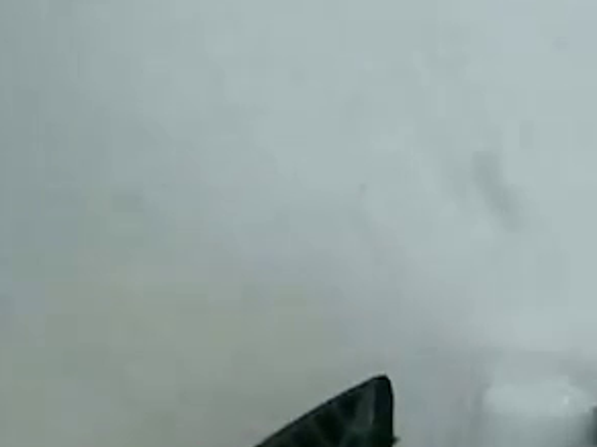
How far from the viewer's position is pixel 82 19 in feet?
0.402

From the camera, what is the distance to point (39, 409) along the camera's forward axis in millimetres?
135

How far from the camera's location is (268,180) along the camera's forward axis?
122 millimetres

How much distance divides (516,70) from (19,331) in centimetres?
7.5

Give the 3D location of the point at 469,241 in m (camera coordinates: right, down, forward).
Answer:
(0.022, 0.002, 0.118)

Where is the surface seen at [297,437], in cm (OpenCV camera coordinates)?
(0.0, 2.7, 11.4)

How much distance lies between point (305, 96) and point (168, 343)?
0.039 meters

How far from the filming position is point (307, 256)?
122mm

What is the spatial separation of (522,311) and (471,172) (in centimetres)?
1.9

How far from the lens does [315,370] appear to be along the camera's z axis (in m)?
0.125

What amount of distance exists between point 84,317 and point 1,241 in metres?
0.015

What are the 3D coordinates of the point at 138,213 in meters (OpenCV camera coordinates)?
(-0.021, -0.001, 0.126)

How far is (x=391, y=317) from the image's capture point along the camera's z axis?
0.122m

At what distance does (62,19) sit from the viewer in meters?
0.123

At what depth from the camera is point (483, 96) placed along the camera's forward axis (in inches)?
4.48

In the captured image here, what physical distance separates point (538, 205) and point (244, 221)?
1.50 inches

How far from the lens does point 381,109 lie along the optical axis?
0.117m

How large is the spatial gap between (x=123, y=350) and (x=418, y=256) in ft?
0.140
